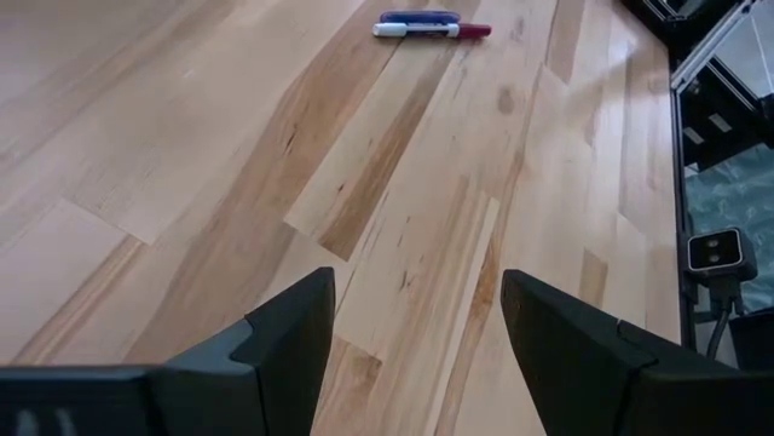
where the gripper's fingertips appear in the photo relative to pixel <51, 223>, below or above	below
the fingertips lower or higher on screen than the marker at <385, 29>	lower
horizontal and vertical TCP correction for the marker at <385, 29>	left 1.4 centimetres / up 9.3 centimetres
